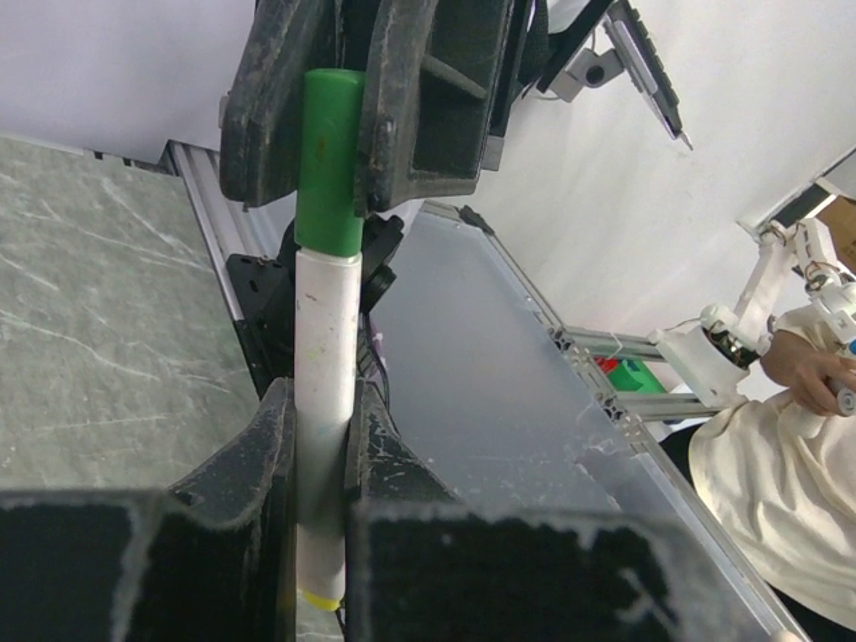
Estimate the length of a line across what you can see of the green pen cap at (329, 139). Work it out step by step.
True size ≈ 3.0 cm
Edge pixels: (328, 254), (331, 68)
Size in the image = √((331 − 328)² + (254 − 68)²) = 186 px
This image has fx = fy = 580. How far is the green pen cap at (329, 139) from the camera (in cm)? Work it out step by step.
Distance = focal length × true size / size in the image = 580 × 3.0 / 186 = 9.4 cm
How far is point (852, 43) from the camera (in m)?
1.458
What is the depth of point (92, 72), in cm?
56.7
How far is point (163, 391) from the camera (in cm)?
41.8
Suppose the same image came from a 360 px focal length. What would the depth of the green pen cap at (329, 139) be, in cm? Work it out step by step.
Distance = focal length × true size / size in the image = 360 × 3.0 / 186 = 5.8 cm
